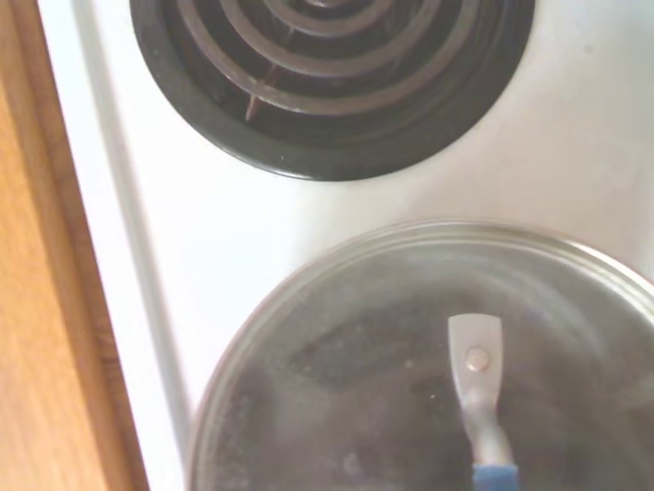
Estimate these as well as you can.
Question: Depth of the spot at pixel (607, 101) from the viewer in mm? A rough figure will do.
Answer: 296

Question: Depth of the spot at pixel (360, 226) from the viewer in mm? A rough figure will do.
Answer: 291

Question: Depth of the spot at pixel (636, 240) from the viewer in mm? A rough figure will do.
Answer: 290

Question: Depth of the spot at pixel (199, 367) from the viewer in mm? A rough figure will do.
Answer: 282

